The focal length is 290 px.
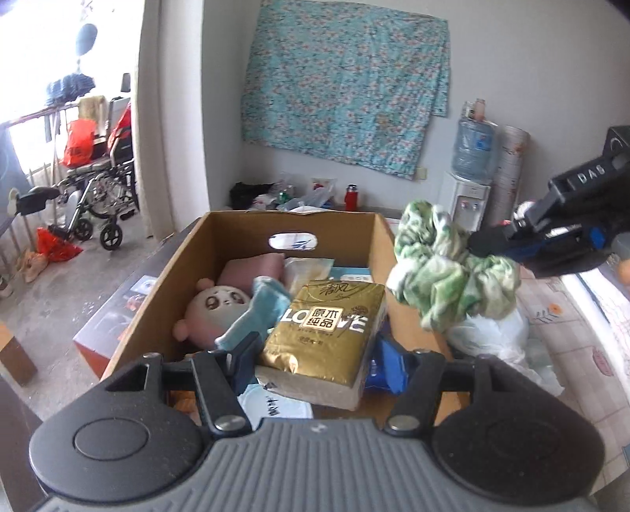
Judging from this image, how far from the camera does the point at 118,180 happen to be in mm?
1482

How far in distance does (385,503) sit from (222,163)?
1851 mm

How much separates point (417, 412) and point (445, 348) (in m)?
0.187

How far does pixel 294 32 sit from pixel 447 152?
4.336 ft

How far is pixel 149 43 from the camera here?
1031 mm

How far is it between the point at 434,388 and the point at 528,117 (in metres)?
2.275

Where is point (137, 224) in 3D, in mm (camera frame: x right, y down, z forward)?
(-1257, -301, 1752)

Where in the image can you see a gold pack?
(323, 335)

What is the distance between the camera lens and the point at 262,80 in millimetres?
1656

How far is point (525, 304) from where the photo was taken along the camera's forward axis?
48.3cm

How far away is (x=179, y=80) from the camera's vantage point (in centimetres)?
121.2

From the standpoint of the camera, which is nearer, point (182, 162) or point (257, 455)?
point (257, 455)

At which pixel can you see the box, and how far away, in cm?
(173, 272), 33.9 cm

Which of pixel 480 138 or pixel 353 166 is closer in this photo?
pixel 480 138

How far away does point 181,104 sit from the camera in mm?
1283

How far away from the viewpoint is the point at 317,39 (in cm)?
150.3

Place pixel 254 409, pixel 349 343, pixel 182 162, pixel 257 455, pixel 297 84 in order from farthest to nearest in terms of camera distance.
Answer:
pixel 297 84
pixel 182 162
pixel 254 409
pixel 349 343
pixel 257 455

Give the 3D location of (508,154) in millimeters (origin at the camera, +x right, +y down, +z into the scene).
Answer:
(1265, -754, 1563)

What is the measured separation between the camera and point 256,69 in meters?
1.629
